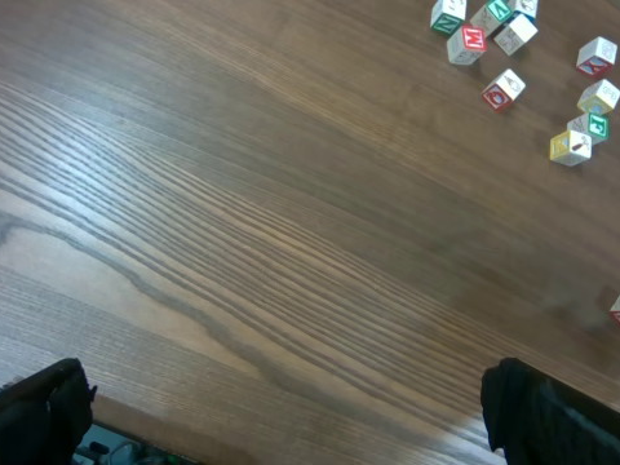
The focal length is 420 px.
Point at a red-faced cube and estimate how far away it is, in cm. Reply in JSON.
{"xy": [465, 43], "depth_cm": 48.2}
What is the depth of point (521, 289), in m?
0.47
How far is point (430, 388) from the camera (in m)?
0.42
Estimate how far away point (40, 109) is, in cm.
39.9
